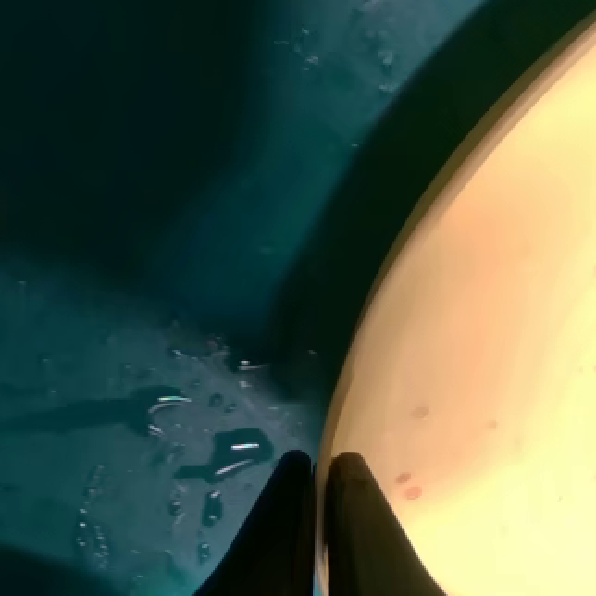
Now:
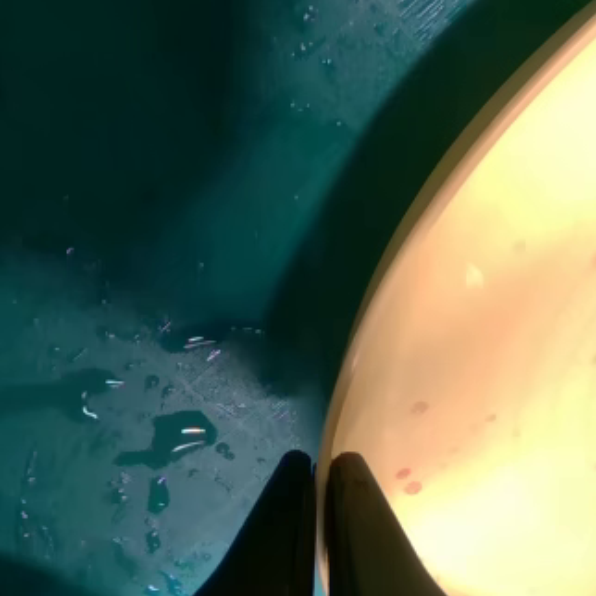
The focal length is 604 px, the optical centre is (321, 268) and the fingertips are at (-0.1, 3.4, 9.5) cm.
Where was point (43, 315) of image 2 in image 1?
[117, 334]
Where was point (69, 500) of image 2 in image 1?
[127, 511]
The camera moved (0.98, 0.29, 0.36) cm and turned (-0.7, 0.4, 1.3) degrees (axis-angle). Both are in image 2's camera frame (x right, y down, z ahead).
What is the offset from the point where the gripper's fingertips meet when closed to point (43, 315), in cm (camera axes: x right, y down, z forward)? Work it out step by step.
Same point in image 1: (117, 334)
Lens distortion: small
Without the rotation = (117, 334) rotated by (0.7, -0.4, -1.3) degrees = (114, 331)
Parallax in x = 114 - 43 = 71 px
Pixels from centre = 114 - 321 = -207 px
Depth = (focal length · move right - pixels from centre · move ahead) / parallax = (604 · 0.98 - (-207) · 0.36) / 71 = (591.92 - (-74.52)) / 71 = 666.44 / 71 = 9.4 cm
Right of the camera = (x - centre x) · depth / focal length = (43 - 321) · 9.4 / 604 = -4.3 cm
Down from the camera = (y - centre y) · depth / focal length = (315 - 268) · 9.4 / 604 = 0.7 cm
Offset = (right, down, depth) - fingertips = (-4.3, 0.7, 9.4) - (-0.1, 3.4, 9.5) = (-4.2, -2.7, -0.1) cm
Is that point where the fingertips would close? no
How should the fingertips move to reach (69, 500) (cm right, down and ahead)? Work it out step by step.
Same point in image 1: (127, 511)
Lens distortion: small
Without the rotation = (127, 511) rotated by (0.7, -0.4, -1.3) degrees = (129, 507)
Parallax in x = 129 - 69 = 60 px
Pixels from centre = 129 - 321 = -192 px
Depth = (focal length · move right - pixels from centre · move ahead) / parallax = (604 · 0.98 - (-192) · 0.36) / 60 = (591.92 - (-69.12)) / 60 = 661.04 / 60 = 11.0 cm
Right of the camera = (x - centre x) · depth / focal length = (69 - 321) · 11.0 / 604 = -4.6 cm
Down from the camera = (y - centre y) · depth / focal length = (500 - 268) · 11.0 / 604 = 4.2 cm
Offset = (right, down, depth) - fingertips = (-4.6, 4.2, 11.0) - (-0.1, 3.4, 9.5) = (-4.5, 0.8, 1.5) cm
Is that point where the fingertips would close? maybe
